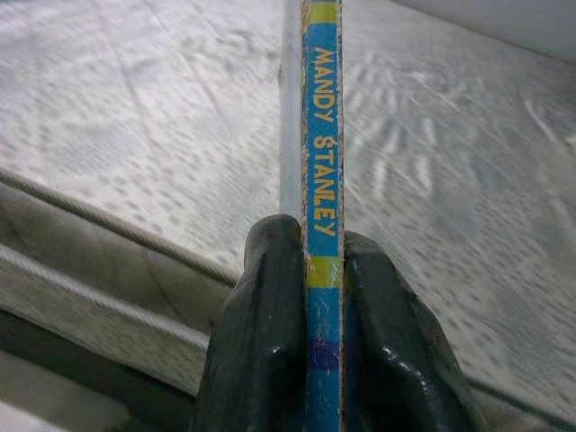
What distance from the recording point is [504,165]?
0.578 metres

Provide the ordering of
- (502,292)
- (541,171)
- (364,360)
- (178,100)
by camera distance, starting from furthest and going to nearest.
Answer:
1. (541,171)
2. (178,100)
3. (502,292)
4. (364,360)

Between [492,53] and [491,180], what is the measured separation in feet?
2.550

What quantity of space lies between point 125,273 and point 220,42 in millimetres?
472

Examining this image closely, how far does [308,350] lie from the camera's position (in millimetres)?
67

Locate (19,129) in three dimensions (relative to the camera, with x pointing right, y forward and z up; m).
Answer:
(-0.268, 0.358, 0.084)

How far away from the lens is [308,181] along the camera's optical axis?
0.247 ft

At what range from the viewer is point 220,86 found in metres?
0.515

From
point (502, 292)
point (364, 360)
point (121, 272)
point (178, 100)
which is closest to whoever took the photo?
point (364, 360)

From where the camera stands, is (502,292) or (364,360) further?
(502,292)

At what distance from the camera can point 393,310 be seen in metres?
0.065

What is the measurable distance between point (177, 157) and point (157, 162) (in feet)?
0.075

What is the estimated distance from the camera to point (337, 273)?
71mm

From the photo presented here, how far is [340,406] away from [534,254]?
45.2 centimetres

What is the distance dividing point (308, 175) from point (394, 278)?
0.027 m

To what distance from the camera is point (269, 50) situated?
65.4cm

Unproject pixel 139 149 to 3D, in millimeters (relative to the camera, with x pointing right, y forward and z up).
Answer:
(-158, 378, 67)

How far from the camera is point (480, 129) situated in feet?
2.159

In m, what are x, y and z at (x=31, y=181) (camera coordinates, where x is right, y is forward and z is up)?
(-0.227, 0.316, 0.029)

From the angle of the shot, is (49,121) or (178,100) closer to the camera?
(49,121)

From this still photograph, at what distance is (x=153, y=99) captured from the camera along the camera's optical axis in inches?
17.75

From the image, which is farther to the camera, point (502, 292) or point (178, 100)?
point (178, 100)

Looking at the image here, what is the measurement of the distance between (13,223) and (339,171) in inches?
13.63
